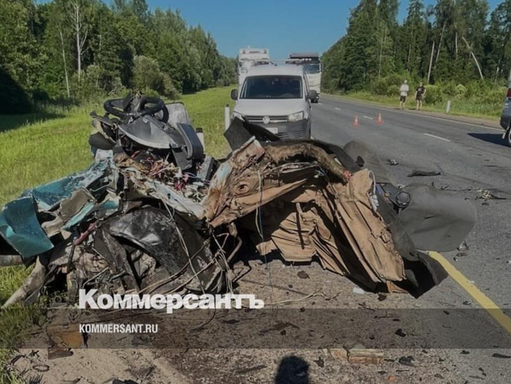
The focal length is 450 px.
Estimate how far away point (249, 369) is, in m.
3.156
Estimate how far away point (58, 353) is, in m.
3.338
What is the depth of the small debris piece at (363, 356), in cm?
321.9
